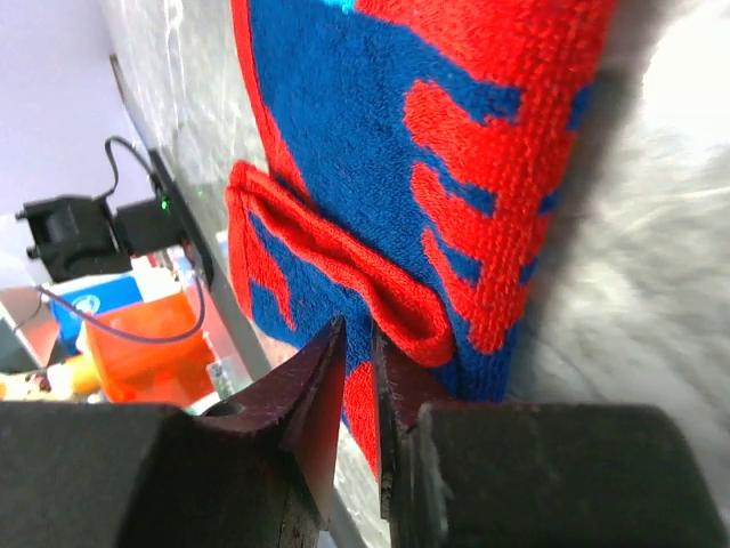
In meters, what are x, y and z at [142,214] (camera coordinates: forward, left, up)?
(0.498, 0.260, 0.064)

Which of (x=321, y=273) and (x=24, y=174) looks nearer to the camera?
(x=321, y=273)

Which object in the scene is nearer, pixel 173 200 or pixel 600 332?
pixel 600 332

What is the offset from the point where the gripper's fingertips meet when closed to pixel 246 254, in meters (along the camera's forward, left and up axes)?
(0.039, 0.048, 0.026)

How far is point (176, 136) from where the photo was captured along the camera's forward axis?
1.305 feet

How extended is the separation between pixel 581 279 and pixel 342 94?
0.238ft

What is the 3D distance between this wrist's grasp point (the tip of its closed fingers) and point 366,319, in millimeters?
17

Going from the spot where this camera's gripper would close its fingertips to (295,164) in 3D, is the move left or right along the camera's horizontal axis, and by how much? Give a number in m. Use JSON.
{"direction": "left", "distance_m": 0.021}

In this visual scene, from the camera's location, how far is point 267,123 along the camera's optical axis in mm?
158

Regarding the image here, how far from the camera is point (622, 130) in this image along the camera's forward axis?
6.4 cm

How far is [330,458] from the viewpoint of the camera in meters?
0.111

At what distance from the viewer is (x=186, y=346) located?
1.198 meters

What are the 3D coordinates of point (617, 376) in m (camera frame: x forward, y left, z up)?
(0.080, -0.044, -0.019)

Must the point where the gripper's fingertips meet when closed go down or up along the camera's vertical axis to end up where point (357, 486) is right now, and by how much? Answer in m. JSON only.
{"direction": "down", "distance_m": 0.117}

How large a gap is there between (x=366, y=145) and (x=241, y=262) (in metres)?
0.102

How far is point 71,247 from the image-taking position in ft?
1.477

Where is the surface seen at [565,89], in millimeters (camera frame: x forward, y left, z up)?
(62, -27, 25)

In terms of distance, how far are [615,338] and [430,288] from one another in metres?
0.044

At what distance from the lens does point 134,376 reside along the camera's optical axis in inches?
44.02

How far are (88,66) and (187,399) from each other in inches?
36.67

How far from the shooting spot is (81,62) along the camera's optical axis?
617mm

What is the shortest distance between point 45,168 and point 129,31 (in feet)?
1.347

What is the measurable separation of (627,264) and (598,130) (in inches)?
0.84

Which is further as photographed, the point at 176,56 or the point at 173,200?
the point at 173,200

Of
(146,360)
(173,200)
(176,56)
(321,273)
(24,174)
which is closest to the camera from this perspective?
(321,273)

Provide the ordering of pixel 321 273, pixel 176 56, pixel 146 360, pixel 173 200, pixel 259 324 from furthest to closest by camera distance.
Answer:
1. pixel 146 360
2. pixel 173 200
3. pixel 176 56
4. pixel 259 324
5. pixel 321 273

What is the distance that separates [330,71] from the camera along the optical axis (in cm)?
11.3
